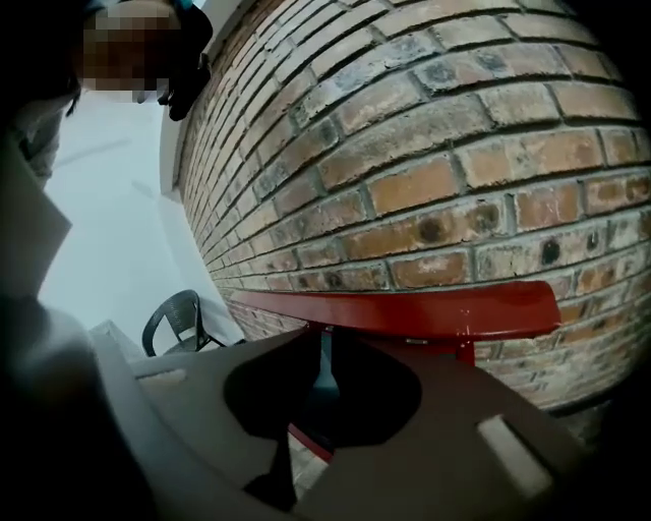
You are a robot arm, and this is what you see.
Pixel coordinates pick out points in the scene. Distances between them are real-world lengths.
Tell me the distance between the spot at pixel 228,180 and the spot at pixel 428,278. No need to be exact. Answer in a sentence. Measured point to point, the spot at pixel 228,180 and the spot at pixel 428,278 are 22in apart.
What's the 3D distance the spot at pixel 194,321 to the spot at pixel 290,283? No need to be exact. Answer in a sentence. distance from the spot at pixel 194,321 to the spot at pixel 290,283 is roughly 40in
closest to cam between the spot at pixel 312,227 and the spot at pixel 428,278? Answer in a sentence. Of the spot at pixel 312,227 and the spot at pixel 428,278, the shallower in depth is the spot at pixel 428,278.
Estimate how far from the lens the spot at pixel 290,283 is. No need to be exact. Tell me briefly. The scene depth at the spot at pixel 290,283 is 15in.
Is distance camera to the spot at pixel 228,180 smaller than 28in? Yes.
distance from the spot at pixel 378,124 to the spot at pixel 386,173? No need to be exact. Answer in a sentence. Measured in 3D, the distance from the spot at pixel 378,124 to the spot at pixel 386,173 is 3in.
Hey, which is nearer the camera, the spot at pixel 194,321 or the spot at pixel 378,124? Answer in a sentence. In the depth comparison of the spot at pixel 194,321 and the spot at pixel 378,124, the closer one is the spot at pixel 378,124.
